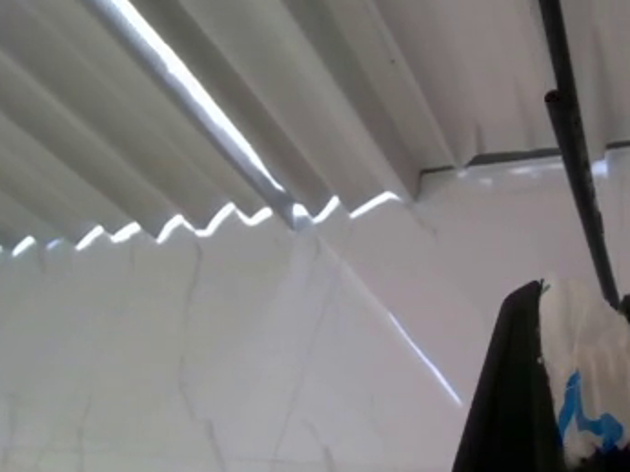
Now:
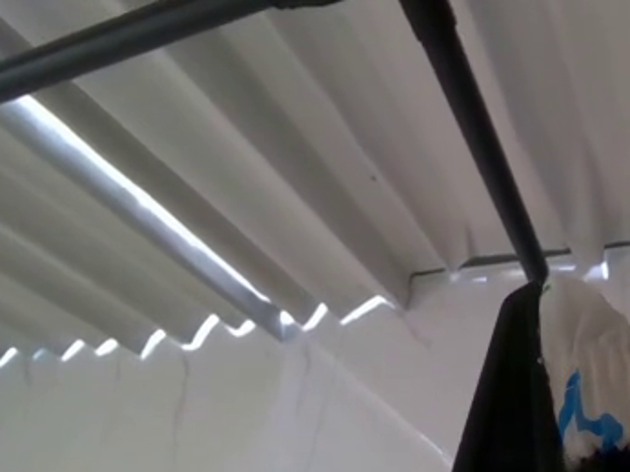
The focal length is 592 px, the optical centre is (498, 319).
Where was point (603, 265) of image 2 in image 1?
[604, 164]
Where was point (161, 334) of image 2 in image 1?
[178, 219]
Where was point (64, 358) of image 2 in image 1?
[80, 246]
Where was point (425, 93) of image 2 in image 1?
out of view
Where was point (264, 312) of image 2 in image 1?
[279, 200]
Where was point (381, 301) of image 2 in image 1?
[390, 196]
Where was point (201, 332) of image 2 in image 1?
[216, 219]
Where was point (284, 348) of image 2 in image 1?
[295, 237]
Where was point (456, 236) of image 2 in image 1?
[466, 133]
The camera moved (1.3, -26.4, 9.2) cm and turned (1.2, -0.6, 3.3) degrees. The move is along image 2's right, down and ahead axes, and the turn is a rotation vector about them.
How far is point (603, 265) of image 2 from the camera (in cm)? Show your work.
Same point in image 1: (604, 164)
Lens distortion: small
With the camera's turn undone = (604, 164) rotated by (-1.2, 0.6, -3.3) degrees = (601, 171)
Shift in y = 171 - 265 = -94 px
Pixels from centre = 171 - 319 = -148 px
Depth = (focal length * move down - pixels from centre * move ahead) / shift = (592 * (-26.4) - (-148) * 9.2) / (-94) = (-15628.8 - (-1361.6)) / (-94) = -14267.2 / (-94) = 151.8 cm
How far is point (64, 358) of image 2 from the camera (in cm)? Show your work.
Same point in image 1: (80, 246)
Lens distortion: too large to triangulate
Depth by eye: about 199.1 cm
